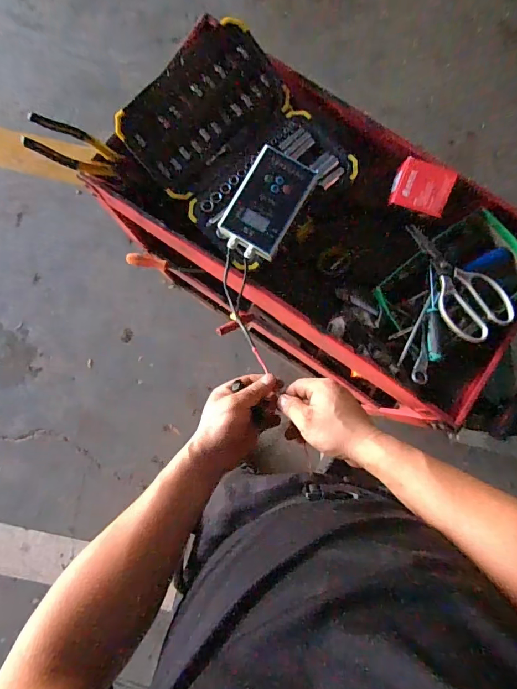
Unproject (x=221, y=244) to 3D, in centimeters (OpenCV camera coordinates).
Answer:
(-5.9, -16.0, 64.1)

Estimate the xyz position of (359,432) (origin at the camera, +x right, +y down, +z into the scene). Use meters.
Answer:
(0.103, 0.089, 0.409)

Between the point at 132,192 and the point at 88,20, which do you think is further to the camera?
the point at 88,20

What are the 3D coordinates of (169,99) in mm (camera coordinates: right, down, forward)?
(-136, -375, 615)

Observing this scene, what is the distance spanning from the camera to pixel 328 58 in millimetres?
1498

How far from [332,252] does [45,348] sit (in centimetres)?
108.1

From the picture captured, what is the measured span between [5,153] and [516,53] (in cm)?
165.6

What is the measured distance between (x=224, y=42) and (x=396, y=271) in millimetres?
438

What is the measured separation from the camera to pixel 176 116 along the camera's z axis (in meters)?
0.621

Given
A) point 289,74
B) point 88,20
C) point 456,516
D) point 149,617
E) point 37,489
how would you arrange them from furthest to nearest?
1. point 88,20
2. point 37,489
3. point 289,74
4. point 149,617
5. point 456,516

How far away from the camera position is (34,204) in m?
1.386

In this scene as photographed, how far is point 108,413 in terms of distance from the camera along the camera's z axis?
4.338ft

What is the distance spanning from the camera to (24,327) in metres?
1.342

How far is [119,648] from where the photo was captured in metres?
0.338

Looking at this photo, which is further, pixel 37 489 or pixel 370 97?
pixel 370 97

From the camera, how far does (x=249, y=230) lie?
593 mm

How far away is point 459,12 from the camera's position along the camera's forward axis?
48.59 inches

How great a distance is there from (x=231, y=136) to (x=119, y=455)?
3.384 ft

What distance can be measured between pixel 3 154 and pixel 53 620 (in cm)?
151.8

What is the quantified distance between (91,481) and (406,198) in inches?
47.69

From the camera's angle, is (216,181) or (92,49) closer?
(216,181)

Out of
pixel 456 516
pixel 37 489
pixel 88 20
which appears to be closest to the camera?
pixel 456 516

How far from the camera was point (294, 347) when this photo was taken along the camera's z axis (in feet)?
3.064
